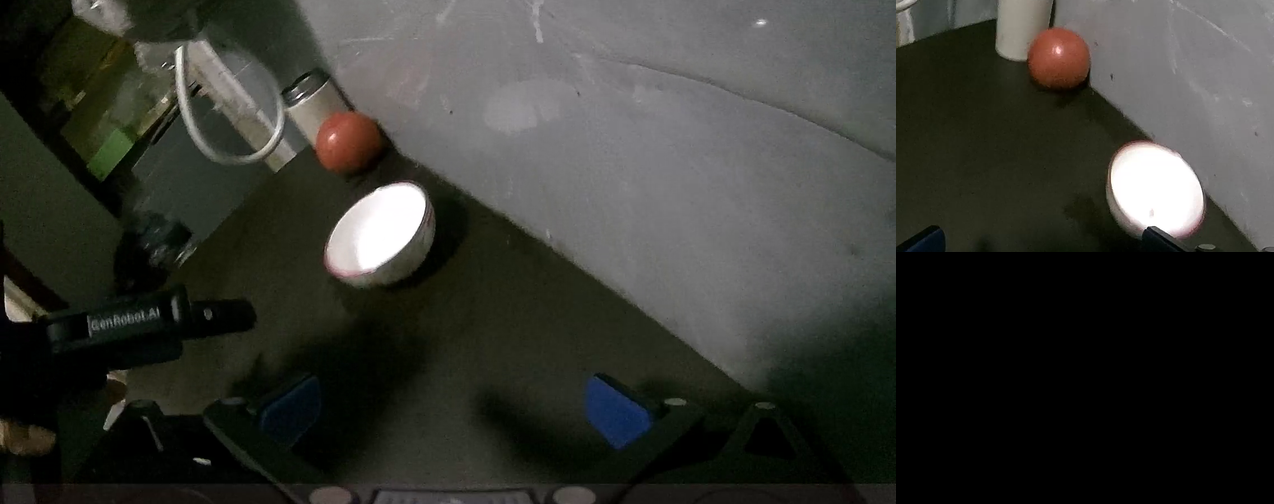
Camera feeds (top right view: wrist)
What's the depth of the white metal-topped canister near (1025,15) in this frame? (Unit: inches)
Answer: Close to 12.9 in.
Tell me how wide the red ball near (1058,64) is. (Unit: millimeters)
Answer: Looks like 69 mm.
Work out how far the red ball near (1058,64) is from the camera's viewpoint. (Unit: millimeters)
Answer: Depth: 308 mm.
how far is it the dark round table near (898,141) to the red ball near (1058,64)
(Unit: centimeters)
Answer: It's about 18.1 cm.
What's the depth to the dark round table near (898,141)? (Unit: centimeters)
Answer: It's roughly 27.3 cm from the lens.
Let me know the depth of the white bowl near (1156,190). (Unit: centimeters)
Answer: 25.0 cm, roughly.
